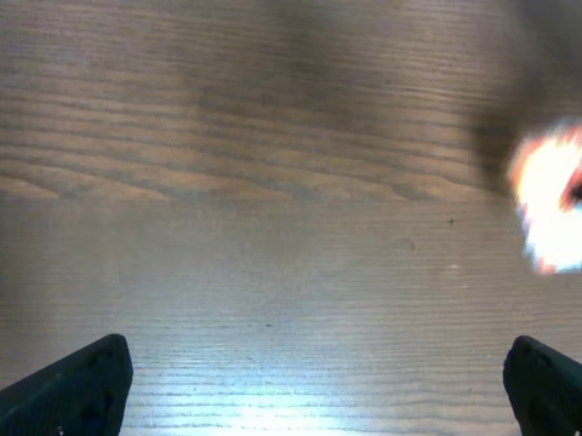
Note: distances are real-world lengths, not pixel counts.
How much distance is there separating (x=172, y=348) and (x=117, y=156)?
0.143 meters

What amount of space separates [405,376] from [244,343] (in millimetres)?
125

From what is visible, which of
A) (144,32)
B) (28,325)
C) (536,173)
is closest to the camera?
(536,173)

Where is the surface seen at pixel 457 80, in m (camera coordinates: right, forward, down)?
(0.139, 0.319, -0.115)

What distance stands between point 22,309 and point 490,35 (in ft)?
1.373

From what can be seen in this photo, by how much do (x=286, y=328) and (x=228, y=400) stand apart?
64 mm

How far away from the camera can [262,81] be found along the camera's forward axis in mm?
305

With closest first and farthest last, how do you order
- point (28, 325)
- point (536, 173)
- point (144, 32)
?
point (536, 173) < point (28, 325) < point (144, 32)

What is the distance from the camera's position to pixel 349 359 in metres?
0.292

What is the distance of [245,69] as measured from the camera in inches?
12.00

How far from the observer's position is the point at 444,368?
0.977ft

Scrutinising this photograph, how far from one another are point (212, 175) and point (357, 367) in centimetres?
18.0

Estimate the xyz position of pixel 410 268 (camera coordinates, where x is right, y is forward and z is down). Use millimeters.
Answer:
(93, 302, 39)

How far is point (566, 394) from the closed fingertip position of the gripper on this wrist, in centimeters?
5.3

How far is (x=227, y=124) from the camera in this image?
0.983 ft

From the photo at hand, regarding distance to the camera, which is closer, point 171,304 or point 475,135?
point 171,304

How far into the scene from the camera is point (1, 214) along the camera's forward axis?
281 mm

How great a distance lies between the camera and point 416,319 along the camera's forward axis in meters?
0.299

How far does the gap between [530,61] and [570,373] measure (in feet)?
1.130

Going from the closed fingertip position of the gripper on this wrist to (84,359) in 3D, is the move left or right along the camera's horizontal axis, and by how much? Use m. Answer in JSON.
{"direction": "left", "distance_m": 0.047}

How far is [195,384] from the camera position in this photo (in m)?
0.282

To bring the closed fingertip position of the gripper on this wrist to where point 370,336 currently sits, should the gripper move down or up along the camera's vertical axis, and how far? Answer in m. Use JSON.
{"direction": "down", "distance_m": 0.056}

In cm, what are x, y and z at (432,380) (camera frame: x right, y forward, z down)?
(10.9, 29.6, 12.6)

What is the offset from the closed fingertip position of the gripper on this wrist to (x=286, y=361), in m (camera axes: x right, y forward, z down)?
(-0.008, 0.193, 0.071)

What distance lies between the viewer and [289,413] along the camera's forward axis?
0.285m

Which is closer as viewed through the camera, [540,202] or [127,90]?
[540,202]

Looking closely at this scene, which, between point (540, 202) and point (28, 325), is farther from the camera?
point (28, 325)
